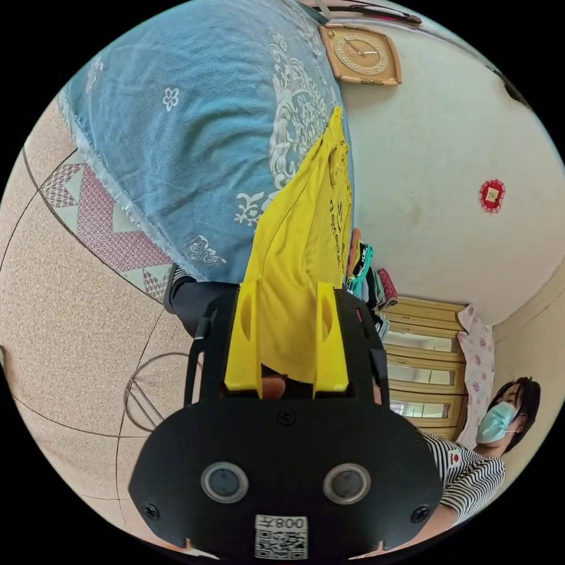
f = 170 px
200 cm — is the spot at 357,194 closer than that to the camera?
Yep.
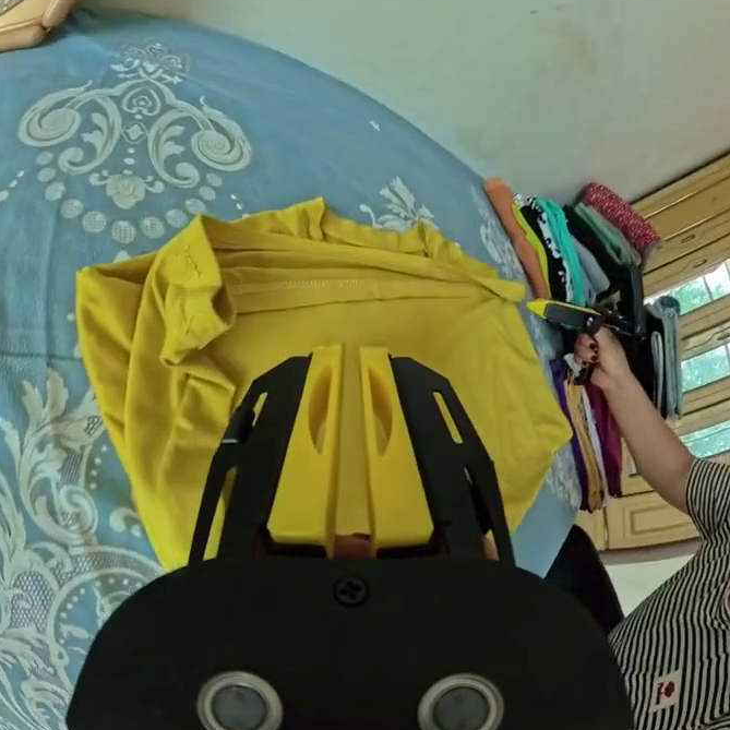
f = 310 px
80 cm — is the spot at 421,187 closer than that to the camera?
Yep.
